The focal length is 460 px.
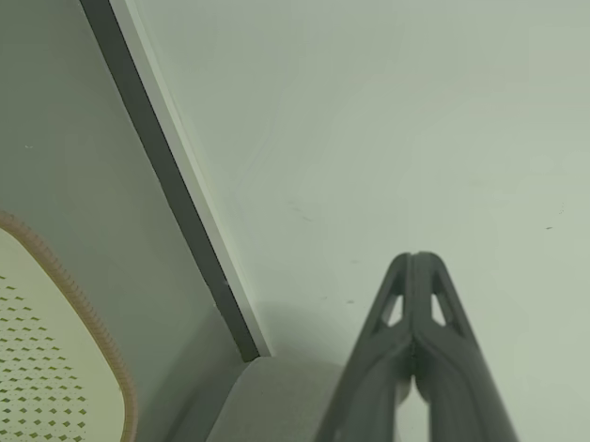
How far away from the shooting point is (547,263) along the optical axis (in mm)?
645

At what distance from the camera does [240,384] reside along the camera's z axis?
76.4cm

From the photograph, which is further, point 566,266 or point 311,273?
point 311,273

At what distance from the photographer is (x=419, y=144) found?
24.47 inches

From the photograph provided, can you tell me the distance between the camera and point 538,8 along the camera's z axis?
19.51 inches

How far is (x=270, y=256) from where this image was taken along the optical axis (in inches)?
31.11

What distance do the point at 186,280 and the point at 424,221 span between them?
1.385 feet

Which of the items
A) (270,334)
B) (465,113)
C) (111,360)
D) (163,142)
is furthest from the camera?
(270,334)

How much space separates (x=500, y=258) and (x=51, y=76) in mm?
652

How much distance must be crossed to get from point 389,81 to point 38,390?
1.726 ft

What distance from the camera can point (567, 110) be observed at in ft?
1.75

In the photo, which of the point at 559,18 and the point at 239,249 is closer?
the point at 559,18

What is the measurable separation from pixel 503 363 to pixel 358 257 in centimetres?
34.4

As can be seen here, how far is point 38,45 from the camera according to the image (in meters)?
0.62

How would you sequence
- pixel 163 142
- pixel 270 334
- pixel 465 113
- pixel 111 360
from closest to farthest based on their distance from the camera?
1. pixel 111 360
2. pixel 465 113
3. pixel 163 142
4. pixel 270 334

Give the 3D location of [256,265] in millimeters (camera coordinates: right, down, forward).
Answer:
(-61, 74, 806)

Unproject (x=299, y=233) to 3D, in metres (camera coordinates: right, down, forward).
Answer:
(0.008, 0.019, 0.751)

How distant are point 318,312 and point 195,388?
24.6cm

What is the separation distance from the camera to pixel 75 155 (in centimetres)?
66.2

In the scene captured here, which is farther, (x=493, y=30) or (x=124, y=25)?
(x=124, y=25)

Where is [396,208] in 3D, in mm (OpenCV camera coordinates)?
(153, -21, 679)

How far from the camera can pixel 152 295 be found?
77.3 cm

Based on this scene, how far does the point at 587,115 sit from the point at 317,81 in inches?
14.15
